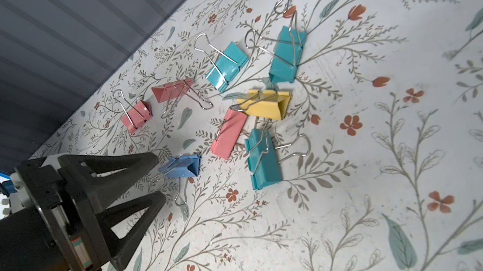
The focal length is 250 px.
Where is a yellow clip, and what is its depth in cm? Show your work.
Location: (267, 104)
Edge pixels: (237, 101), (287, 106)
Apparent size = sqrt((287 - 237)^2 + (106 - 101)^2) = 50 px
Physical size ≈ 5.2 cm
Distance from the camera = focal length * physical size / apparent size = 250 * 5.2 / 50 = 26.0 cm
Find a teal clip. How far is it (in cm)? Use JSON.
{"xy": [227, 66], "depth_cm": 29.8}
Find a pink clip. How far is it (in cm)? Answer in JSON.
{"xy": [235, 119], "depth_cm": 27.7}
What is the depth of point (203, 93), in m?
0.330
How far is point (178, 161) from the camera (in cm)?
31.7
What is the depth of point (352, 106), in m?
0.214
